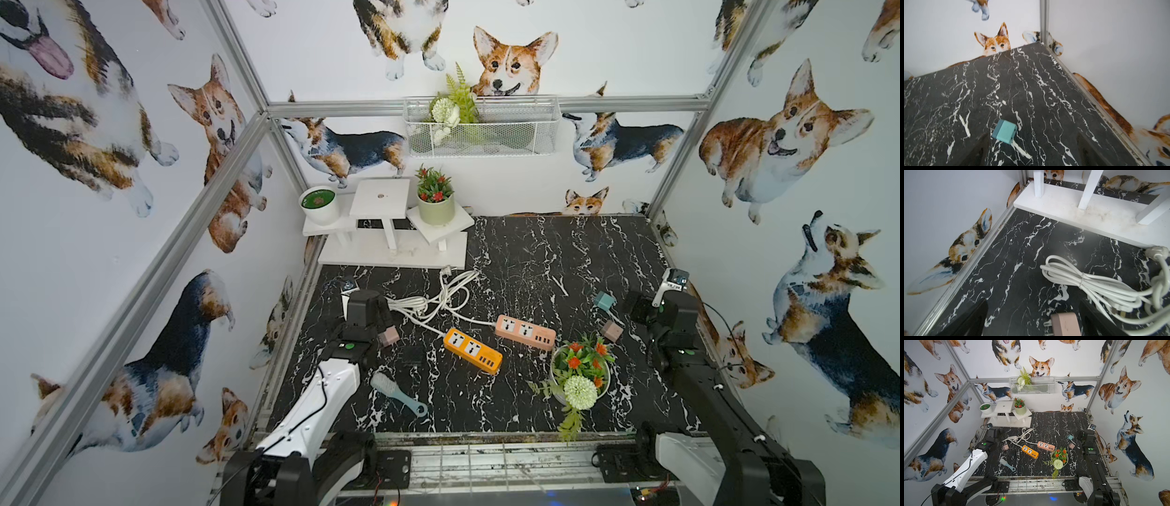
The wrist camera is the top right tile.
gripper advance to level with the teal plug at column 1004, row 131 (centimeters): 8.9
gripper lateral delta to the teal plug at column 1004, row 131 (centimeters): 6.9 left
